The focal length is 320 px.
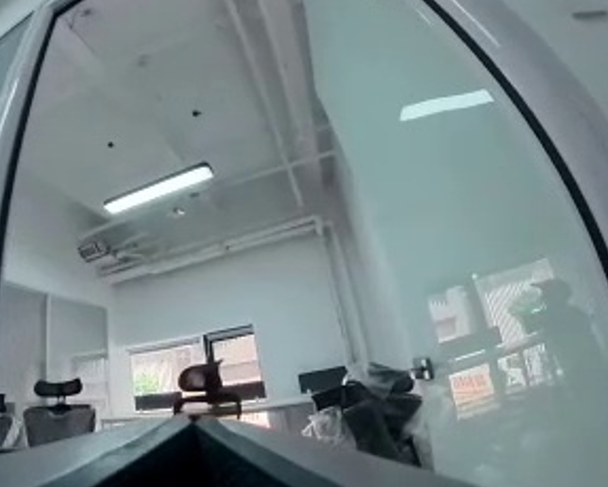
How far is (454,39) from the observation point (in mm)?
486

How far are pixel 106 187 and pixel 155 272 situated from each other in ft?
4.989

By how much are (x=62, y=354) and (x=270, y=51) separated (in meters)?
4.292

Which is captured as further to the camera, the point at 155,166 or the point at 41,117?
the point at 155,166

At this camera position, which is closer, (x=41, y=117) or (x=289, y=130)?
(x=41, y=117)

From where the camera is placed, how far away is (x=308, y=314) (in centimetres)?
435.5

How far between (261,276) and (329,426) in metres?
2.771

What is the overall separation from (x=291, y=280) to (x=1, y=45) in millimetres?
4125

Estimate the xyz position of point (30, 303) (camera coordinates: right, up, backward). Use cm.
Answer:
(-327.6, -74.0, -292.8)

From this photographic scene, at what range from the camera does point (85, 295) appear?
3982 mm

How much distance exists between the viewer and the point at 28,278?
2.972 metres

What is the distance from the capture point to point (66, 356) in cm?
326.3

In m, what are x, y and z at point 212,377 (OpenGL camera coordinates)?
(-0.466, -0.736, -1.604)

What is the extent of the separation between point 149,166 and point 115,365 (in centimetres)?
308.7

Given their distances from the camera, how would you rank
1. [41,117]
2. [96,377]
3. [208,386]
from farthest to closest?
[96,377] → [41,117] → [208,386]

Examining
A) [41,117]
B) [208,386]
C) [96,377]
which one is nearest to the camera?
[208,386]

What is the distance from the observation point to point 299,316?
14.297 ft

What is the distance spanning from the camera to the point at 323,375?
3784 mm

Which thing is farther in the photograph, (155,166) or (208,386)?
(155,166)

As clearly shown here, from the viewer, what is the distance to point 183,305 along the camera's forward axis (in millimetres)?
4588

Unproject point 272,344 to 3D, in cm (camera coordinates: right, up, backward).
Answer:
(-39.4, -136.8, -426.4)

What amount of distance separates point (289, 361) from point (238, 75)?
346.7cm

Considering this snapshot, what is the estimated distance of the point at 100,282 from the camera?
442.5 centimetres
